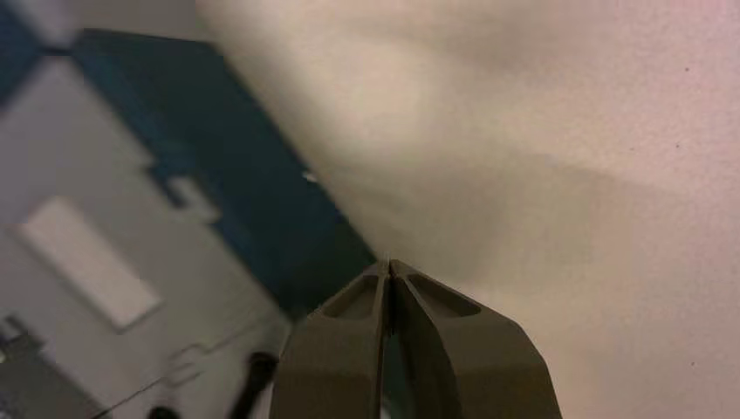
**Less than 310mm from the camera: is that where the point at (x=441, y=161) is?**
yes

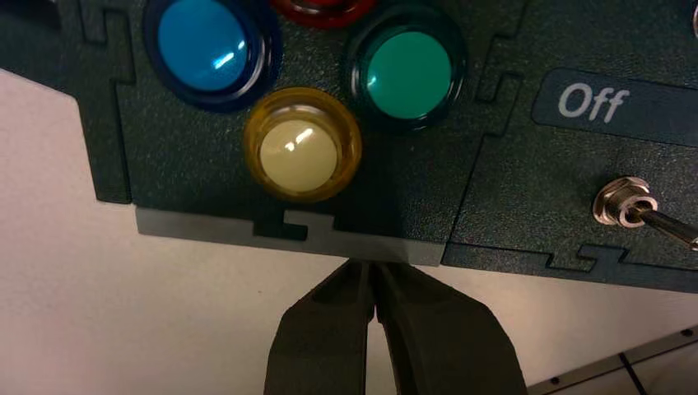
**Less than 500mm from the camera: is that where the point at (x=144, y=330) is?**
yes

